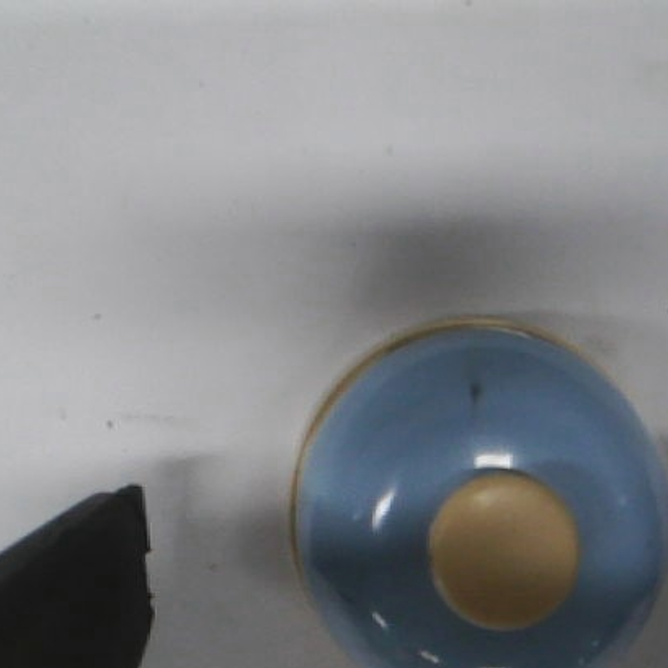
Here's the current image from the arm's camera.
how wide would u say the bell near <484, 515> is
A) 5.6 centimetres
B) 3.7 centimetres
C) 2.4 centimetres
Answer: A
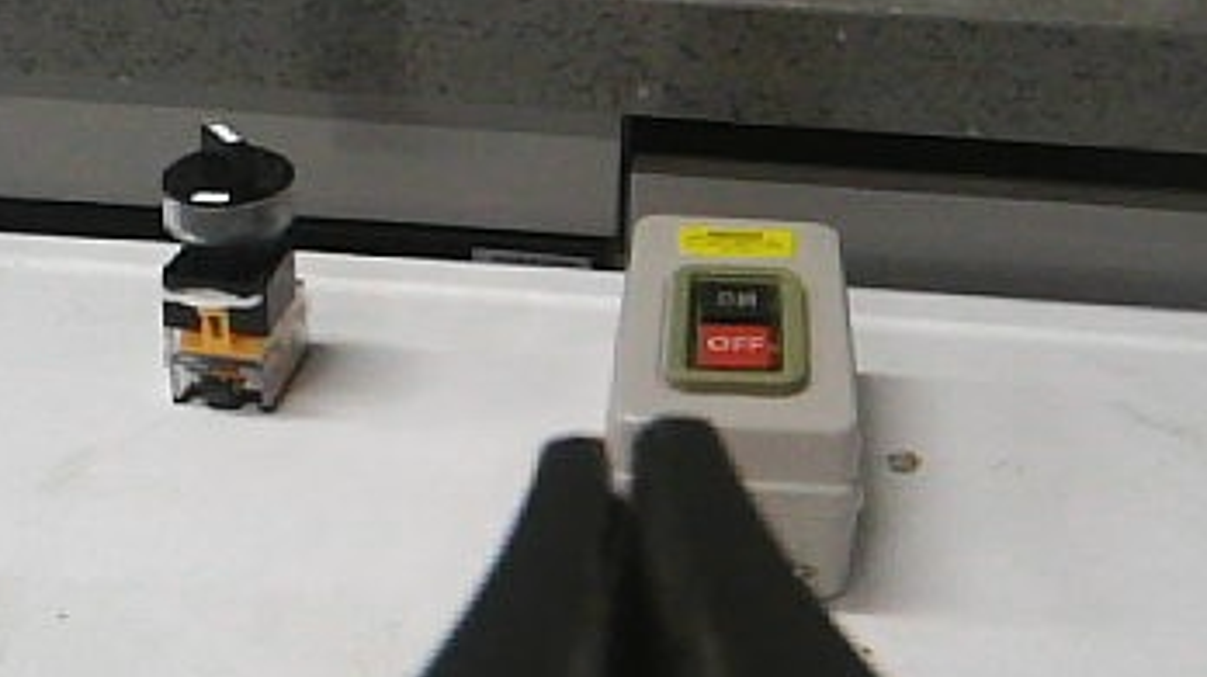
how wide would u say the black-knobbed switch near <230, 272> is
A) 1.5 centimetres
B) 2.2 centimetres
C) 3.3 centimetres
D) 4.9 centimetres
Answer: C
